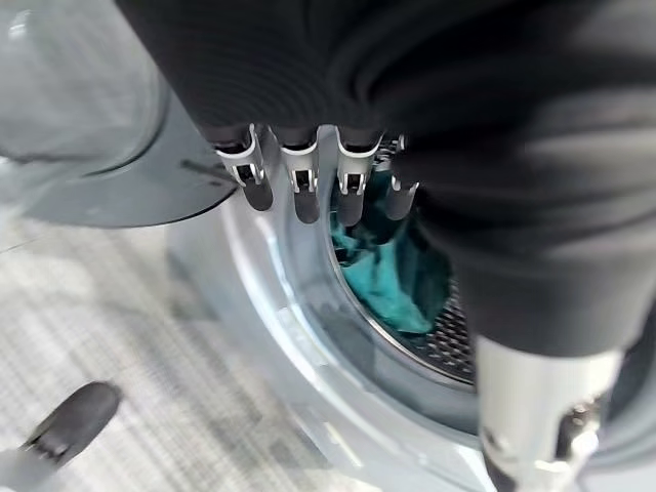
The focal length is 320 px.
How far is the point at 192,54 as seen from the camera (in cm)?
6.4

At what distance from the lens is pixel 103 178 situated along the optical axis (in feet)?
0.86

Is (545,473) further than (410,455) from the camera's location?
No

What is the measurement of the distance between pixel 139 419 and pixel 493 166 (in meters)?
0.58

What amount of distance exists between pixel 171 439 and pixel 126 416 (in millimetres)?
73

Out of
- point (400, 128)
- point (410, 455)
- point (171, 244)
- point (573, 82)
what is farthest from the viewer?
point (171, 244)

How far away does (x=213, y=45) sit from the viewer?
6.1 cm

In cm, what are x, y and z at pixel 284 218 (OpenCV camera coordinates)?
(-5.2, -4.7, 33.1)

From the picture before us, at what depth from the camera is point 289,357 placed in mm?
432

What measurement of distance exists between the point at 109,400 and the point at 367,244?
426 millimetres

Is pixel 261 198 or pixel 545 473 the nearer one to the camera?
pixel 545 473

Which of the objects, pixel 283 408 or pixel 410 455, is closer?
pixel 410 455

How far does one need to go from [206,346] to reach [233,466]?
19.5 centimetres

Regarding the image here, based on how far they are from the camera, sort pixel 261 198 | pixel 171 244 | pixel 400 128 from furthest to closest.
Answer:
pixel 171 244 > pixel 261 198 > pixel 400 128

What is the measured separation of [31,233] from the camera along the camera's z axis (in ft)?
1.54

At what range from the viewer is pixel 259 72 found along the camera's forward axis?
0.07 metres

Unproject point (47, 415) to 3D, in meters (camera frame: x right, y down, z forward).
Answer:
(-0.381, 0.202, 0.425)

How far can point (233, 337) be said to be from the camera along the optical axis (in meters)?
0.55

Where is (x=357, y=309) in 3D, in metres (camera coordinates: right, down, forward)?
(0.028, 0.055, 0.391)

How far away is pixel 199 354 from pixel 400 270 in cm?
36.3

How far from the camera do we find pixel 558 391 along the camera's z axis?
0.07 meters

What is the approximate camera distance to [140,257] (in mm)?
532

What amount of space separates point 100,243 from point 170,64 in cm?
55.3
